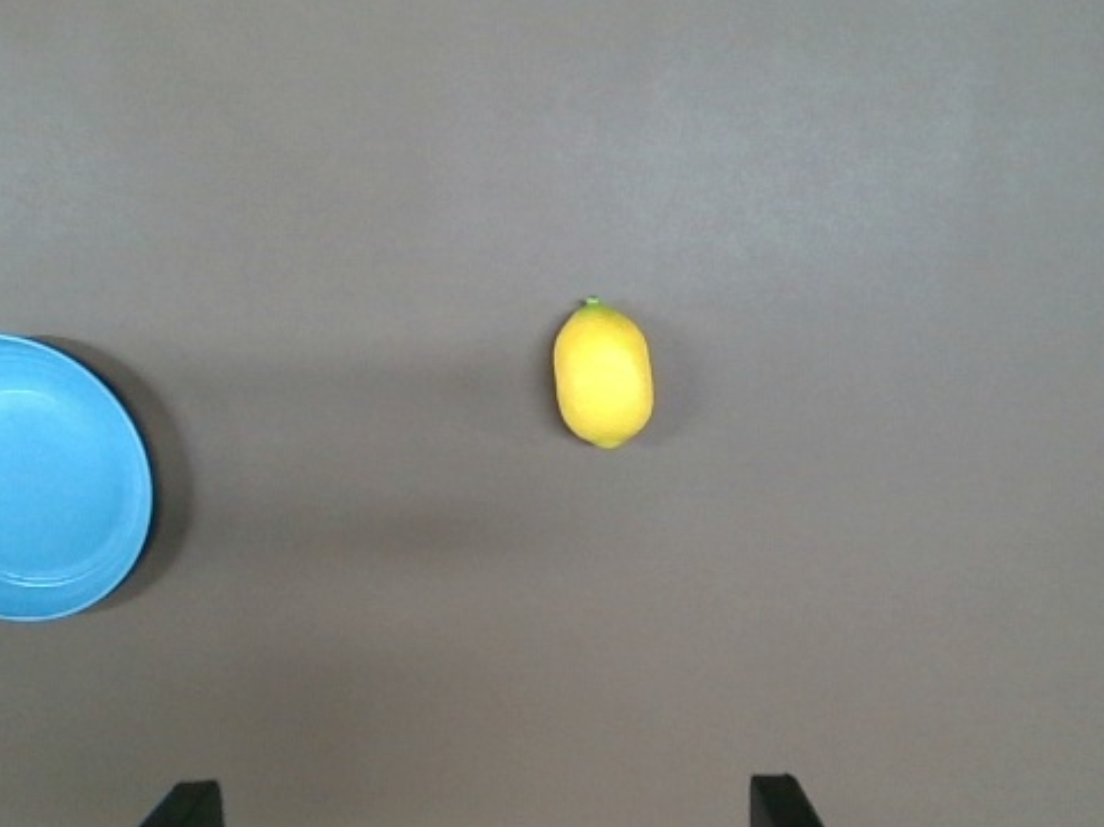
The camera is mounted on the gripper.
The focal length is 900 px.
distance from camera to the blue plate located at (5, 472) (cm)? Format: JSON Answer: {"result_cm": 60.7}
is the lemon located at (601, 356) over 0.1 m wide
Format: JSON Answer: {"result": false}
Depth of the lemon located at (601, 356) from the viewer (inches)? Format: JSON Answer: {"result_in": 20.7}
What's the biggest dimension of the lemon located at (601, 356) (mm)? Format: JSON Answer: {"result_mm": 87}
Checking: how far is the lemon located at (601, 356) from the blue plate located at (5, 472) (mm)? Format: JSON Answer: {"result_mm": 416}
